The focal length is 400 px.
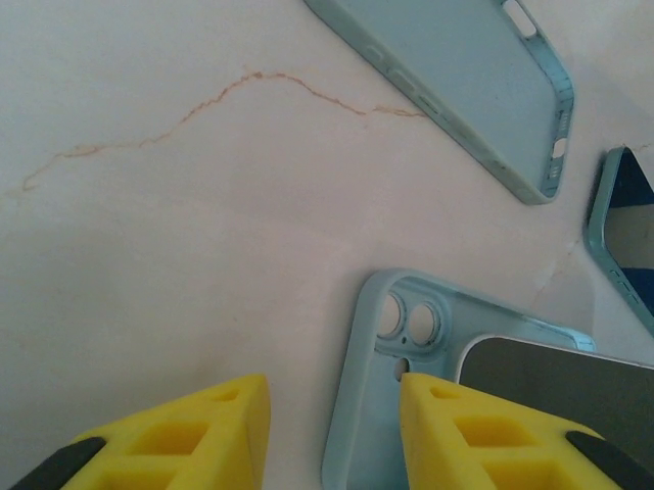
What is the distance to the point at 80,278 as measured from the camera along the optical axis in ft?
0.278

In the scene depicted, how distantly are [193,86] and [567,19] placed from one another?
0.221m

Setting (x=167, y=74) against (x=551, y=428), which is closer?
(x=551, y=428)

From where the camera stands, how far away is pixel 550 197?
0.609ft

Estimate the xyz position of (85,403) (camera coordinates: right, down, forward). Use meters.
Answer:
(-0.051, 0.034, 0.084)

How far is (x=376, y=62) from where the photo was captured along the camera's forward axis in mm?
134

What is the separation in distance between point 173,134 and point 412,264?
87 mm

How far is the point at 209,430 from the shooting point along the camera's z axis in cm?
6.7

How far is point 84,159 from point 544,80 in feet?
0.678

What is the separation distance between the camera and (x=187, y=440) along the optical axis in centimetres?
7.3

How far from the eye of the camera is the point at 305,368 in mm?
114

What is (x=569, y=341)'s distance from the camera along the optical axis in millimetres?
197

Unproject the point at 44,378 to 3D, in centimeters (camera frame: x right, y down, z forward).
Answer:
(-5.7, 2.7, 8.0)

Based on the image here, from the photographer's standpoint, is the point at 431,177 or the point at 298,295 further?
the point at 431,177

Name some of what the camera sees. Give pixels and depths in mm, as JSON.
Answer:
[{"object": "light blue phone case", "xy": [358, 408], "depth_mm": 118}, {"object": "grey-blue case", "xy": [459, 82], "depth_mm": 159}]

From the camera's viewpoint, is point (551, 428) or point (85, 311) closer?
point (551, 428)

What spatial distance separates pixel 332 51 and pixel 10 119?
0.289 ft

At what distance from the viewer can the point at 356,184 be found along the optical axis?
0.129m
